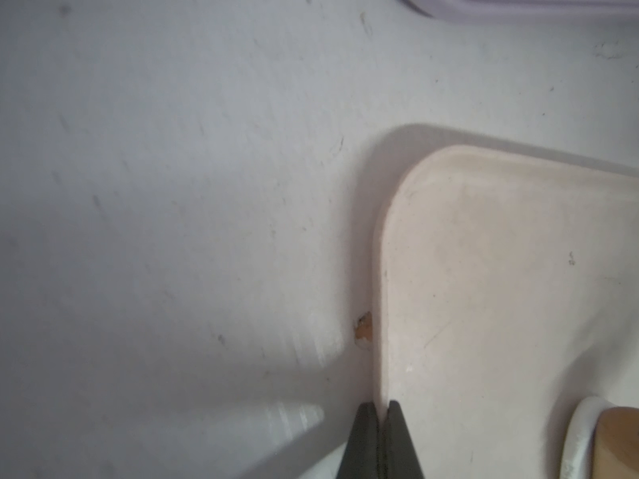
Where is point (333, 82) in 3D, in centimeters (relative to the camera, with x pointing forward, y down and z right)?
(7.2, -3.9, 0.4)

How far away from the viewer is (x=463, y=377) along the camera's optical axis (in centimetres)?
10.7

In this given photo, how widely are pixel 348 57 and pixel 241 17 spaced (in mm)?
27

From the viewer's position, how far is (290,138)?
71 millimetres

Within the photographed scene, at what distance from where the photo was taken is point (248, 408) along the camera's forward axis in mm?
80

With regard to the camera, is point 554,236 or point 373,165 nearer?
point 373,165

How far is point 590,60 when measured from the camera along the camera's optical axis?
0.11 metres

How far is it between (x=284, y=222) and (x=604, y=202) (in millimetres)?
177

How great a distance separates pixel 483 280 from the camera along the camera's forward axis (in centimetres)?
10.2

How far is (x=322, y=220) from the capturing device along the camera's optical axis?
7.5cm

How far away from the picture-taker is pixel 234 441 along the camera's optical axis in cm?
8.0

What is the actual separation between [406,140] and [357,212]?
2.7 cm

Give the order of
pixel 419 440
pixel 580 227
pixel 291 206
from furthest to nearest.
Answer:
pixel 580 227, pixel 419 440, pixel 291 206

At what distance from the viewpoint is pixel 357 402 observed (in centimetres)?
8.7

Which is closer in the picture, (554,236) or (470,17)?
(470,17)

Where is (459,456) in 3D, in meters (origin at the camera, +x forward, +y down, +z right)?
(0.112, 0.091, 0.063)

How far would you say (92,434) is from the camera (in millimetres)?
67

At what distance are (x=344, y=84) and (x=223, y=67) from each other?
3.0cm

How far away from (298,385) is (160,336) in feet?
0.13

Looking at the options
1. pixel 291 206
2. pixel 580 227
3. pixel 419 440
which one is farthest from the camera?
pixel 580 227

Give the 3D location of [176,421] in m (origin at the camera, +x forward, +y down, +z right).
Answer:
(0.074, 0.044, -0.036)

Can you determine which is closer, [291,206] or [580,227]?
[291,206]

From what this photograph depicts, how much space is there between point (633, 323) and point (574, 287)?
0.302 feet
